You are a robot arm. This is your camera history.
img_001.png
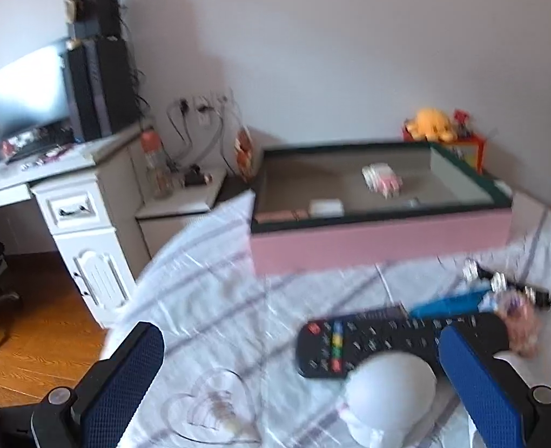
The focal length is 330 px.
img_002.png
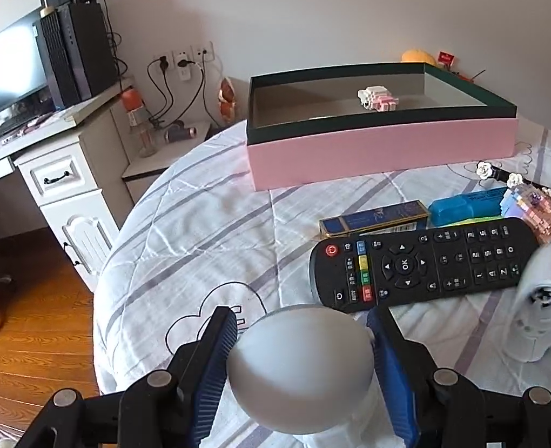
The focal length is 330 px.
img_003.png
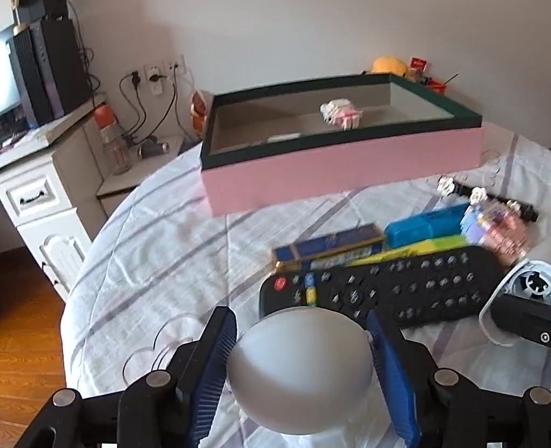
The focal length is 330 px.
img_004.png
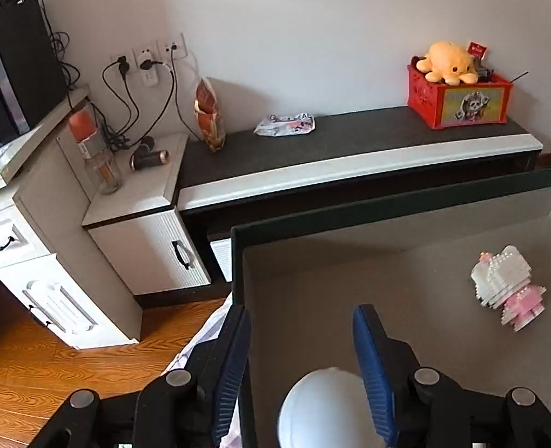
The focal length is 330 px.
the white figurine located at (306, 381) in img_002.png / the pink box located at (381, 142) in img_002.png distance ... 24.5 centimetres
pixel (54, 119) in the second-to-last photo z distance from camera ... 95.2 centimetres
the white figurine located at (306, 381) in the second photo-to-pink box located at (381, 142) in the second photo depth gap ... 19.5 centimetres
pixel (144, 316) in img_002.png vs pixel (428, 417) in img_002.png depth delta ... 13.5 centimetres
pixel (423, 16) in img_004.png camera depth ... 89.7 centimetres
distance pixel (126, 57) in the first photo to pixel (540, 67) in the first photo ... 198.7 centimetres
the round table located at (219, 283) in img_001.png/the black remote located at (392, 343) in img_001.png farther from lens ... the round table
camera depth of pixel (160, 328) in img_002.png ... 18.9 centimetres
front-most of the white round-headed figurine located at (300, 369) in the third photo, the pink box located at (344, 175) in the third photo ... the white round-headed figurine
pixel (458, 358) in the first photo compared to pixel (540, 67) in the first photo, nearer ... pixel (458, 358) in the first photo
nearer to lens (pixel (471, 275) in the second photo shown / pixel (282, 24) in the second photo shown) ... pixel (471, 275) in the second photo shown
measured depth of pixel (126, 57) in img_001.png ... 115.3 centimetres
